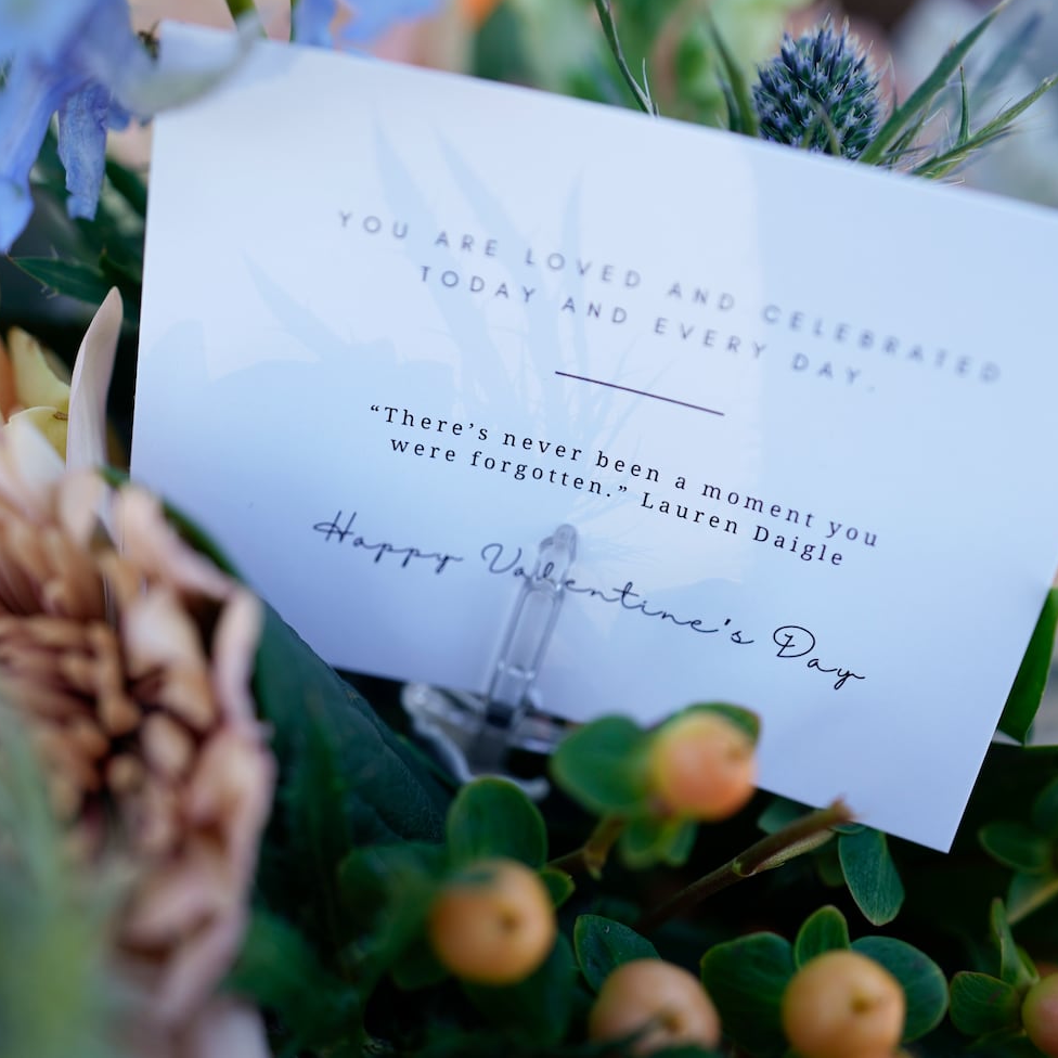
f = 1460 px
The camera is separated from the card holder clip by 14 cm.
The white note card at <628, 408> lies at a distance from the surface at <530, 456> of about 1 cm.
The estimated depth of the flower stem at <757, 861> from the camera is 12 cm.
The picture puts the blue flower petal at <14, 144> at a depth of 12 cm.
